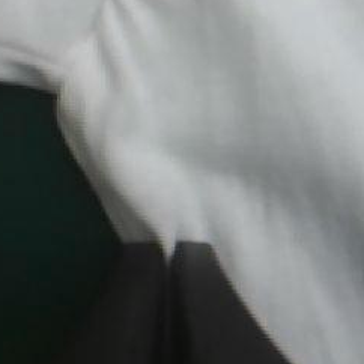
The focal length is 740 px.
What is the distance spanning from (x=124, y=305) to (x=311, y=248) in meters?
0.041

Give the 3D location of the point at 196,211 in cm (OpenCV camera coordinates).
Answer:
(0.2, 0.5, 12.0)

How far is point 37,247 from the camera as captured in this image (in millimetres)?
120

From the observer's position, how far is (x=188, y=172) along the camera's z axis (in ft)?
0.393

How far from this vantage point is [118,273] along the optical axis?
0.106 meters

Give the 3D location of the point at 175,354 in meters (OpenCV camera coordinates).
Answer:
(-0.001, 0.023, 0.105)

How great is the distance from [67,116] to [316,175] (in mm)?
41

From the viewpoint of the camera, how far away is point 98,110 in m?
0.115

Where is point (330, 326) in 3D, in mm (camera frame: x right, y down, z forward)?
(24, 24, 127)

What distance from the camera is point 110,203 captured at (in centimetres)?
12.0

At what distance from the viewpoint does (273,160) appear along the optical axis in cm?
12.1

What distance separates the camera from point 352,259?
12.5 centimetres

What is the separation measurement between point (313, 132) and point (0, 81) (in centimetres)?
5.0

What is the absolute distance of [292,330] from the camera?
126mm

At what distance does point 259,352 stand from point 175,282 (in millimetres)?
21

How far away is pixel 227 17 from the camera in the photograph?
0.116 meters

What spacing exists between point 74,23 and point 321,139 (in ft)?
0.142

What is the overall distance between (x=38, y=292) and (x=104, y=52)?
4.0 cm
